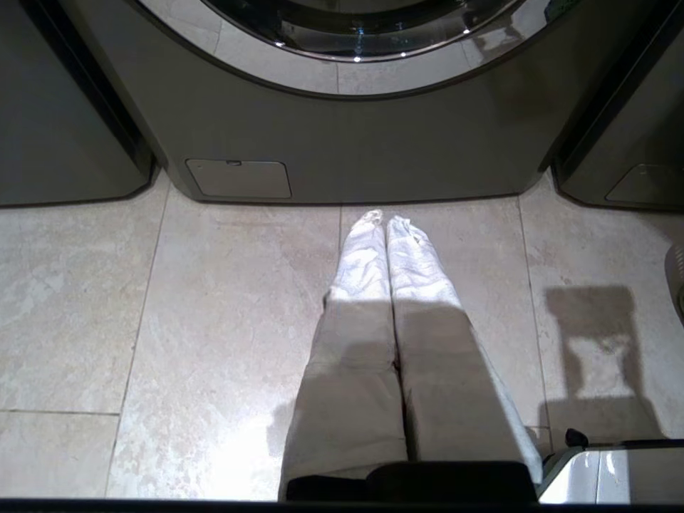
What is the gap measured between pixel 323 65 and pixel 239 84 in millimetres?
112

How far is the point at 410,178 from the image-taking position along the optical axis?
77.2 centimetres

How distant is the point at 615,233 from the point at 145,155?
0.853 metres

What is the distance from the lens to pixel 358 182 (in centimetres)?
78.1

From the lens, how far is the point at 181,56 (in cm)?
54.1

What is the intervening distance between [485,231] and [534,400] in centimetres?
29.7

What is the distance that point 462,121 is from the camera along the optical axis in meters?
0.649

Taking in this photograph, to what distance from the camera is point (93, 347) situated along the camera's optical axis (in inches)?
30.10

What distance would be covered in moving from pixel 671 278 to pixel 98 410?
3.183 feet

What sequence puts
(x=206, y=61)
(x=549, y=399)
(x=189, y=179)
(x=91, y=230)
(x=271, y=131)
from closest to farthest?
(x=206, y=61)
(x=271, y=131)
(x=549, y=399)
(x=189, y=179)
(x=91, y=230)

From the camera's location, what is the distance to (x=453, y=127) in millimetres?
661

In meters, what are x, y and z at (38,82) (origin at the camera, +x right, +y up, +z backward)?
(-0.395, 0.227, -0.604)

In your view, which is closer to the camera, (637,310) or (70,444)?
(70,444)

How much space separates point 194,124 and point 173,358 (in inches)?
14.67

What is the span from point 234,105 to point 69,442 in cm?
56.9

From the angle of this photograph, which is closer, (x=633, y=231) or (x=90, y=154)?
(x=90, y=154)

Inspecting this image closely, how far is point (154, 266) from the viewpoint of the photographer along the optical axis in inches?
32.28

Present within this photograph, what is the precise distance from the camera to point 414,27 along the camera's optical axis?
51.2 cm

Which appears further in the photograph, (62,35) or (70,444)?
(70,444)

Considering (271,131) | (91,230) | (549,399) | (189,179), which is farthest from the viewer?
(91,230)

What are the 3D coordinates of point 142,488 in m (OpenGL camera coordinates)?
(-0.296, -0.344, -0.683)

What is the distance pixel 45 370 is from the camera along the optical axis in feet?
2.467

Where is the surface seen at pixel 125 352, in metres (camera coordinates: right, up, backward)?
(-0.355, -0.157, -0.760)
